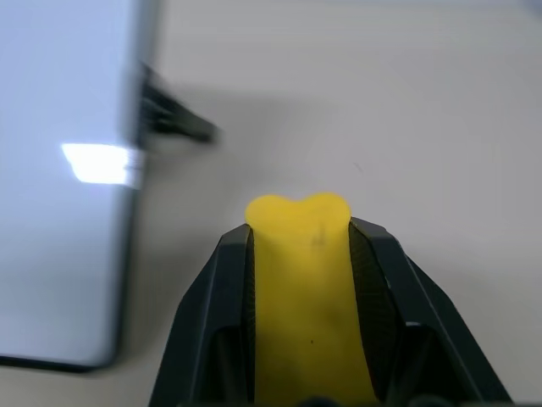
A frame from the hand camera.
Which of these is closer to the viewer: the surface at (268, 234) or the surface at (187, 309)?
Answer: The surface at (187, 309).
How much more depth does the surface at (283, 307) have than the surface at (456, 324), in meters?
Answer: 0.024 m.
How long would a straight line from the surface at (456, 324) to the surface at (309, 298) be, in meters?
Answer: 0.035 m.
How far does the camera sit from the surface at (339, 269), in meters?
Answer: 0.090 m.
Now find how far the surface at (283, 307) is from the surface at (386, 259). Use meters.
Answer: 0.030 m.
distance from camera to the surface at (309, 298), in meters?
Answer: 0.087 m.
